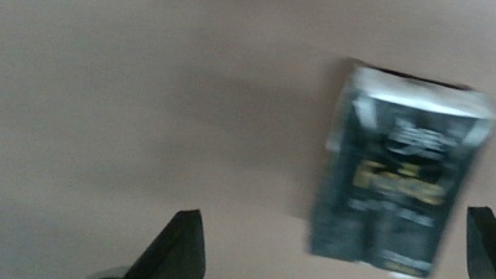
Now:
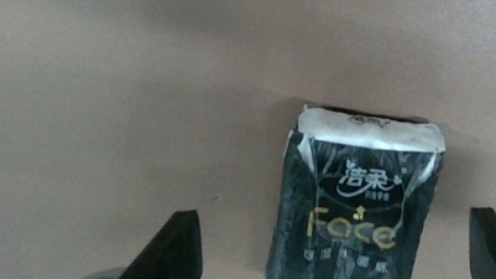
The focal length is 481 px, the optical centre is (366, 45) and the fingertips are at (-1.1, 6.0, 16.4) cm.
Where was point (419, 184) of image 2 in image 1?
[472, 147]
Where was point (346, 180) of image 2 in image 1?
[396, 137]
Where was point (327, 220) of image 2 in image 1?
[375, 173]
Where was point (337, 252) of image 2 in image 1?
[381, 203]
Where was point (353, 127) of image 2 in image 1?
[407, 88]
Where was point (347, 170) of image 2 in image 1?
[397, 127]
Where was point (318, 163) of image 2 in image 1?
[371, 119]
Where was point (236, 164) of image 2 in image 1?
[287, 116]
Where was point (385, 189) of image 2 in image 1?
[437, 149]
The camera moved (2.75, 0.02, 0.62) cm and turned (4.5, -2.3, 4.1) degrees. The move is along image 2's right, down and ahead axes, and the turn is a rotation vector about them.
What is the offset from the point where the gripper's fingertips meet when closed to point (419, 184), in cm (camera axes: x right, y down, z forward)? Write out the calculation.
Match in image 1: (472, 147)
Lens distortion: small
Without the rotation = (472, 147) rotated by (-4.5, 2.3, -4.1) degrees = (503, 180)
Disparity in x = 503 - 419 = 84 px
Pixels from centre = 503 - 366 = 137 px
Depth = (focal length · move right - pixels from centre · move ahead) / disparity = (481 · 2.75 - 137 · 0.62) / 84 = (1322.75 - 84.94) / 84 = 1237.81 / 84 = 14.7 cm
Right of the camera = (x - centre x) · depth / focal length = (419 - 366) · 14.7 / 481 = 1.6 cm
Down from the camera = (y - centre y) · depth / focal length = (184 - 45) · 14.7 / 481 = 4.2 cm
From the fingertips = (right, down, depth) - fingertips = (1.6, 4.2, 14.7) - (-1.1, 6.0, 16.4) = (2.7, -1.8, -1.7) cm
Is that point where the fingertips would close? no
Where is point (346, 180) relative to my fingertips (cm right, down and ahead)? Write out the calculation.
Match in image 1: (396, 137)
Lens distortion: small
Without the rotation = (396, 137) rotated by (-4.5, 2.3, -4.1) degrees = (424, 174)
Disparity in x = 424 - 346 = 78 px
Pixels from centre = 424 - 366 = 58 px
Depth = (focal length · move right - pixels from centre · move ahead) / disparity = (481 · 2.75 - 58 · 0.62) / 78 = (1322.75 - 35.96) / 78 = 1286.79 / 78 = 16.5 cm
Right of the camera = (x - centre x) · depth / focal length = (346 - 366) · 16.5 / 481 = -0.7 cm
Down from the camera = (y - centre y) · depth / focal length = (180 - 45) · 16.5 / 481 = 4.6 cm
From the fingertips = (right, down, depth) - fingertips = (-0.7, 4.6, 16.5) - (-1.1, 6.0, 16.4) = (0.4, -1.4, 0.1) cm
Is that point where the fingertips would close? maybe
